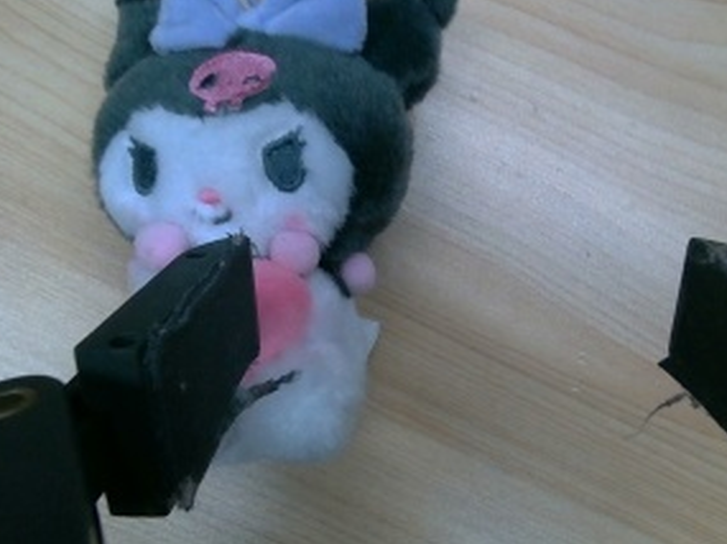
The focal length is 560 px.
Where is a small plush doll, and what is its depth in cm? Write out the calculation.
Location: (266, 83)
Edge pixels: (96, 157), (387, 225)
Size in the image = √((387 − 96)² + (225 − 157)²) = 299 px
Actual size ≈ 6.4 cm
Depth = focal length × actual size / size in the image = 560 × 6.4 / 299 = 12.0 cm
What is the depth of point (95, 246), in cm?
15.2
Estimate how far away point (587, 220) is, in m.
0.172
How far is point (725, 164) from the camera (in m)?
0.181
